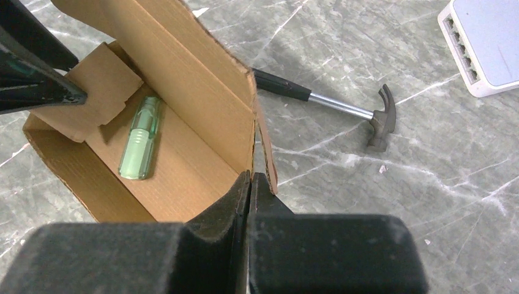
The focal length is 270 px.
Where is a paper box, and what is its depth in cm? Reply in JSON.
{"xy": [73, 131], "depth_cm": 24.4}
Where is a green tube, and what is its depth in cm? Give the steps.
Position in the image: (136, 159)
Opposite edges: (131, 179), (152, 96)
Size in pixels = √((152 − 131)² + (179 − 96)²) = 86 px
Physical size ≈ 8.5 cm
Distance from the camera = focal length × physical size / size in pixels = 270 × 8.5 / 86 = 26.7 cm
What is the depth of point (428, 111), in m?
0.27
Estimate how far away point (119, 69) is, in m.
0.25
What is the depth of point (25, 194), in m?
0.27
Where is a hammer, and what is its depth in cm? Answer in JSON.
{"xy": [271, 82], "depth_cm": 26.9}
